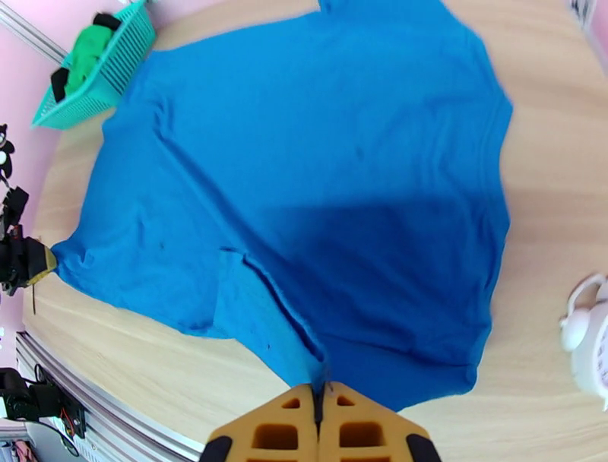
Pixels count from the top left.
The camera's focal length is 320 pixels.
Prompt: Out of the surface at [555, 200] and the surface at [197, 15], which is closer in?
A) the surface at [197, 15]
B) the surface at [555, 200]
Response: B

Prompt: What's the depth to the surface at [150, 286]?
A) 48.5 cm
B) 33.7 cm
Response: B

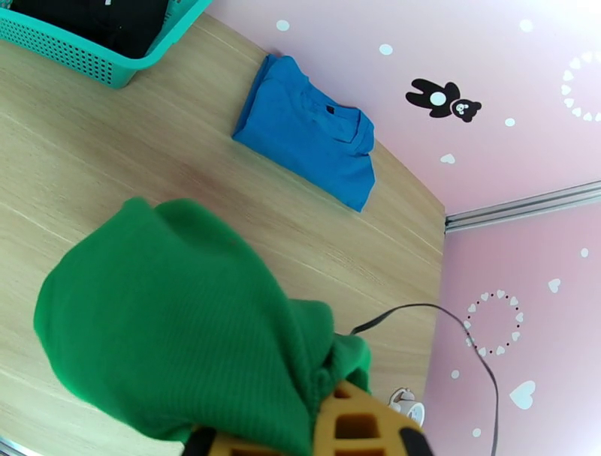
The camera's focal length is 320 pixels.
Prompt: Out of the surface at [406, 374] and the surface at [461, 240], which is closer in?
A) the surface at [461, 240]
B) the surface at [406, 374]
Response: B

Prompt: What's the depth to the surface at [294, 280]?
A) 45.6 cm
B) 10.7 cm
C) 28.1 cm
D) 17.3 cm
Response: A

